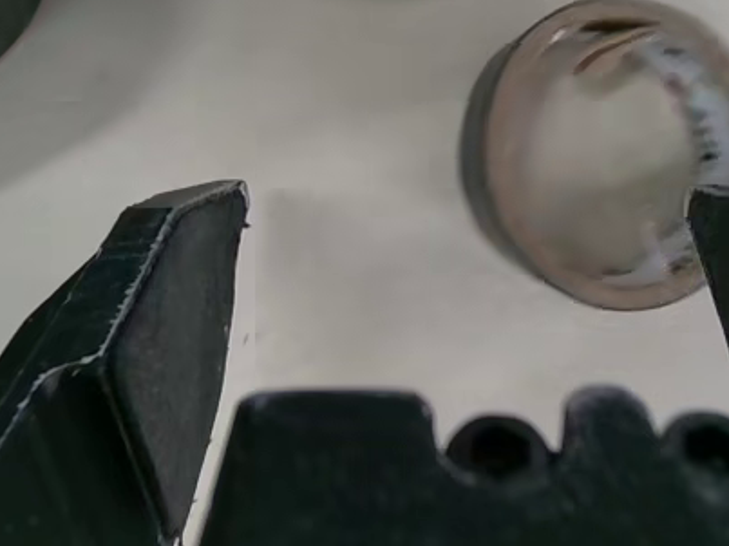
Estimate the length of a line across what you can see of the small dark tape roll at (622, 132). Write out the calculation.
Actual size ≈ 5.3 cm
Edges: (532, 272), (697, 19)
Size in the image = √((697 − 532)² + (272 − 19)²) = 302 px
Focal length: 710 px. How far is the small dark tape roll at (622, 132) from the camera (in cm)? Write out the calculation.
Depth = focal length × actual size / size in the image = 710 × 5.3 / 302 = 12.5 cm
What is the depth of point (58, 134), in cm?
11.1
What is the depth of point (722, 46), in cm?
12.5
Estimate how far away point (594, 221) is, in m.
0.124
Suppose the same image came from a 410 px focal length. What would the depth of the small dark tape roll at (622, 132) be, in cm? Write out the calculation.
Depth = focal length × actual size / size in the image = 410 × 5.3 / 302 = 7.2 cm
